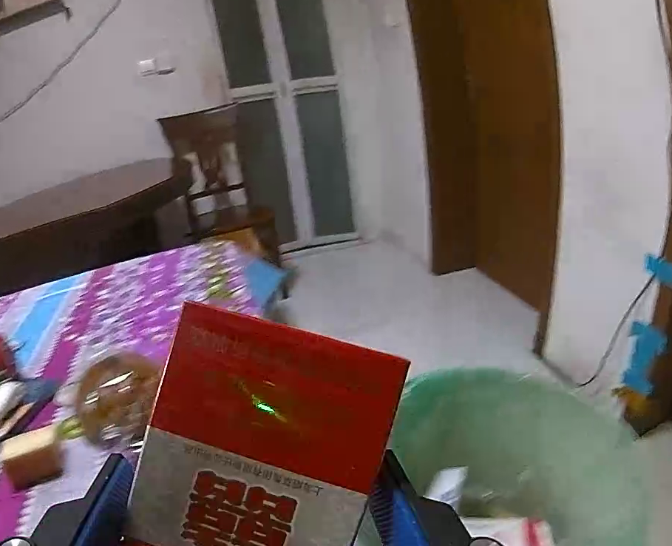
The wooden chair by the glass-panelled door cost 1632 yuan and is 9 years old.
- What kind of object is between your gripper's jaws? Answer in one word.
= Box
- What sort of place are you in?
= I am in a room of what looks like a home, with white walls and a pale floor.
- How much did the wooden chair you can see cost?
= 1632 yuan
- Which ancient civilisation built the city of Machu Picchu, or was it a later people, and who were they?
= Machu Picchu was built by the Inca in the 15th century.
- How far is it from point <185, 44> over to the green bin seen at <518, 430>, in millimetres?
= 2425
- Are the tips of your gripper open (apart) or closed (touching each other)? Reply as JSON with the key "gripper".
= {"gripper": "open"}
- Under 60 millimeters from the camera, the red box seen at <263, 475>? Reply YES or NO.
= NO
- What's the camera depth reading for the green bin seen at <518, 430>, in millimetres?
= 391
